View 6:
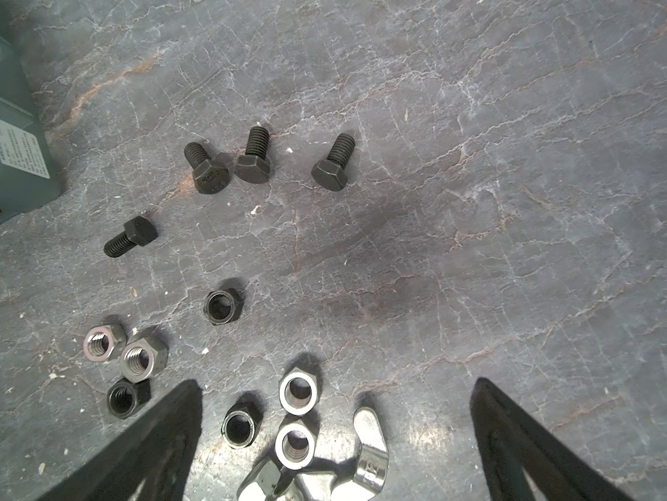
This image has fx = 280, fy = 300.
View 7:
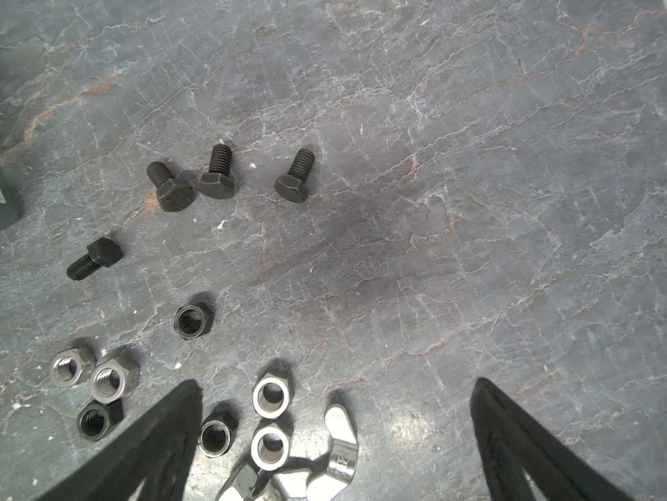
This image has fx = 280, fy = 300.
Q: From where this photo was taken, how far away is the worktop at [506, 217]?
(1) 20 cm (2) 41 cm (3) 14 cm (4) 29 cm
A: 1
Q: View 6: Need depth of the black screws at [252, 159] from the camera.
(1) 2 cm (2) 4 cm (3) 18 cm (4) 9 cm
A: 3
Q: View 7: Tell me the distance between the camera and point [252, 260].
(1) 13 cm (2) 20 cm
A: 2
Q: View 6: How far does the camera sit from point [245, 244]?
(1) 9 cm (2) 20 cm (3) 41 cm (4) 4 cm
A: 2
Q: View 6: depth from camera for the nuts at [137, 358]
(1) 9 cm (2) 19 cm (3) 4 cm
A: 2
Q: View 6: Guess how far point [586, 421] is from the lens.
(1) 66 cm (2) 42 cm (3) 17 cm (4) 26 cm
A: 3
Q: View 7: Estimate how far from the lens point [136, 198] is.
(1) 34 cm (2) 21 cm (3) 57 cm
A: 2
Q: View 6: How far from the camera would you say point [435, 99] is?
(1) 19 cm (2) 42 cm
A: 1
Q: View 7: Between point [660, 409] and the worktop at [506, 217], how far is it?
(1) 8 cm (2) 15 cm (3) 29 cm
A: 2
